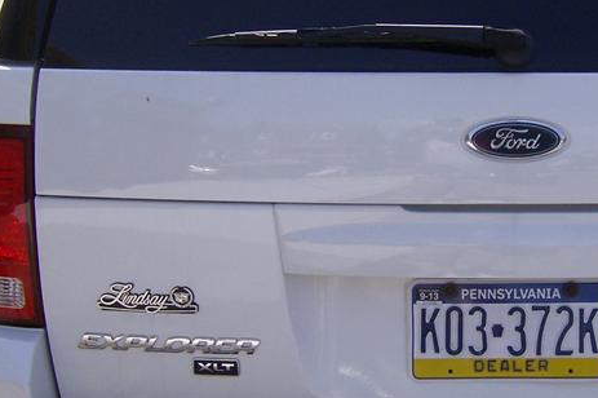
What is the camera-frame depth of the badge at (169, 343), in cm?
201.3
